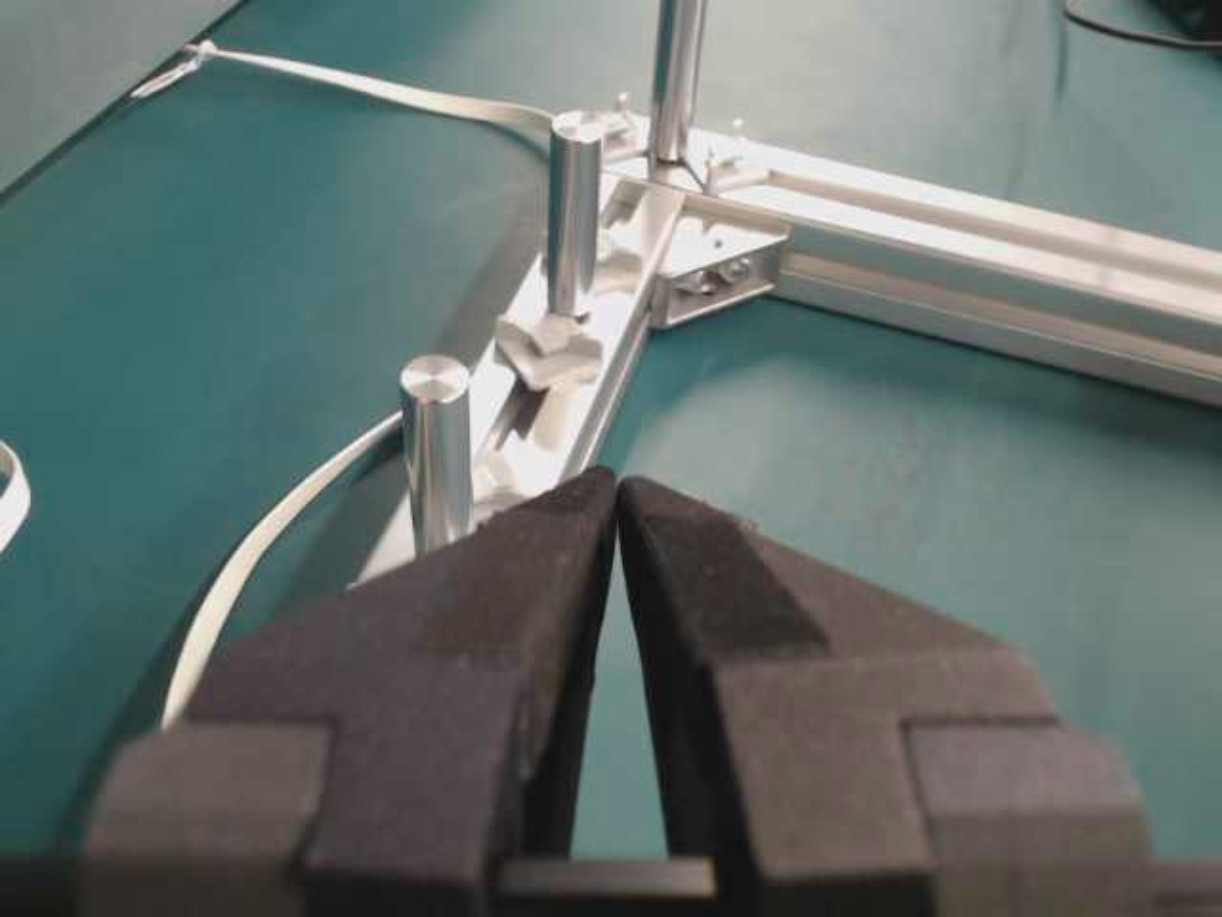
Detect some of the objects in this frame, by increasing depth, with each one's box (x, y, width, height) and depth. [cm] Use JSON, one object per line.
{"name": "silver metal cylinder", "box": [399, 355, 75, 199], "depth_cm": 19.8}
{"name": "silver metal cylinder", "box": [548, 113, 57, 204], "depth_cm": 25.0}
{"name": "white flat strap", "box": [162, 415, 239, 313], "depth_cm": 26.3}
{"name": "silver metal cylinder", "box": [649, 0, 57, 162], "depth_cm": 34.0}
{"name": "white flat strap", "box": [134, 42, 420, 92], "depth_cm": 41.0}

